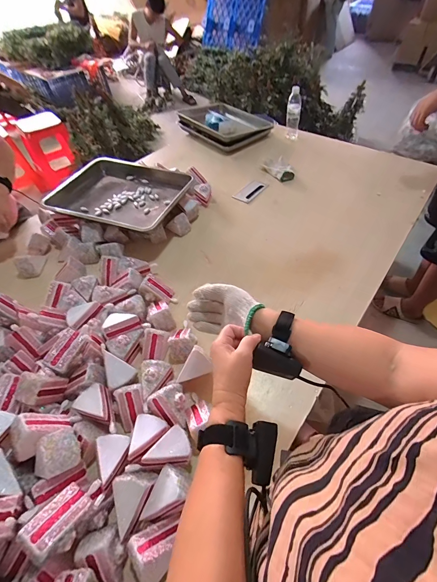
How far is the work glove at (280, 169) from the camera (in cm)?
124.1
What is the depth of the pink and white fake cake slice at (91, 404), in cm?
58.0
